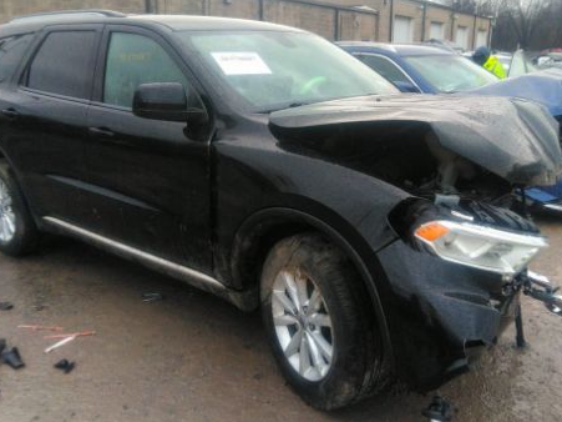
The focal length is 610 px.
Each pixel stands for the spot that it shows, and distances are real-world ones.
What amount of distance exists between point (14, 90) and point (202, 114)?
2.11m

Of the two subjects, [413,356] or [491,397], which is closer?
[413,356]

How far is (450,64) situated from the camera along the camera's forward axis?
7.89 metres

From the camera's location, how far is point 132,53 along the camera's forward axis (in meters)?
3.73

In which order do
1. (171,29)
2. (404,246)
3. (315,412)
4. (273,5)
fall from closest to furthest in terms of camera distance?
(404,246) < (315,412) < (171,29) < (273,5)

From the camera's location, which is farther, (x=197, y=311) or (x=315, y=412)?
(x=197, y=311)

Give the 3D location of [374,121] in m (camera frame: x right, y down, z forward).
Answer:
(0.40, -0.38, 2.59)

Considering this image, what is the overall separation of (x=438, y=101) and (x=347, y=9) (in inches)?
985

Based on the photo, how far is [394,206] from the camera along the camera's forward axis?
2500 millimetres

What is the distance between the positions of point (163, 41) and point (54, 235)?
7.27 ft

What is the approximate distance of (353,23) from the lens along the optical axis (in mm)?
27419

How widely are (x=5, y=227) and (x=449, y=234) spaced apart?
374cm

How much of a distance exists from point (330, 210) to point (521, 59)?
708 cm

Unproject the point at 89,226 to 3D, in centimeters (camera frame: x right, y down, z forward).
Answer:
(-128, 10, 406)

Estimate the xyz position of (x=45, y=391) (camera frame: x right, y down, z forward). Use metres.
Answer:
(-1.18, 0.90, 3.09)

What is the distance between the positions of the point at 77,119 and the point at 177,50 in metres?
0.95

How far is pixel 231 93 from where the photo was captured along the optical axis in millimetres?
3251

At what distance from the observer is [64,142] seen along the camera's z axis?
4.04 meters

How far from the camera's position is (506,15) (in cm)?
7062

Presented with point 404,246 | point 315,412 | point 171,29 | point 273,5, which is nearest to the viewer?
point 404,246

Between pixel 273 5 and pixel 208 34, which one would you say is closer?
pixel 208 34

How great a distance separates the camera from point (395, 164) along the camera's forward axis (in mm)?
2677

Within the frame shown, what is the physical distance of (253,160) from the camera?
2.97 metres
